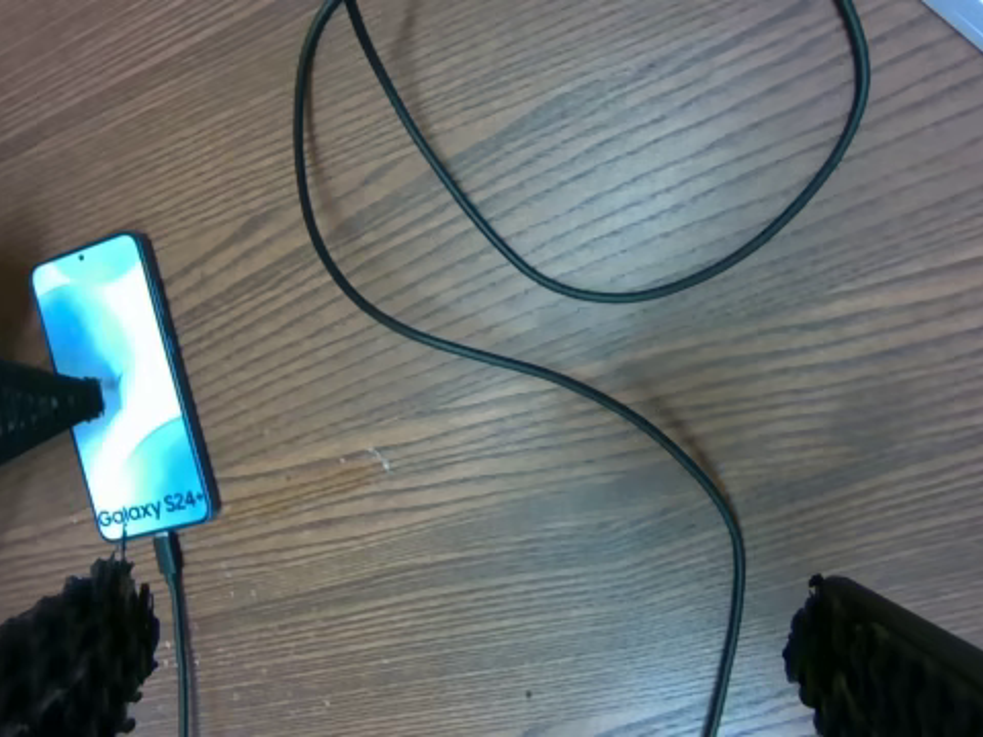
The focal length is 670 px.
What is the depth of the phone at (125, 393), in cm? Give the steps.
Actual size: about 15.6 cm
Endpoints: (86, 245), (162, 528)
Size in the image = sqrt((162 - 86)^2 + (528 - 245)^2) = 293 px
Depth = focal length * actual size / size in the image = 670 * 15.6 / 293 = 35.7 cm
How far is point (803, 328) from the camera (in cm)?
28.3
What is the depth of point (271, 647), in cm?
35.4
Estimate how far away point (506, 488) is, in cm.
31.8
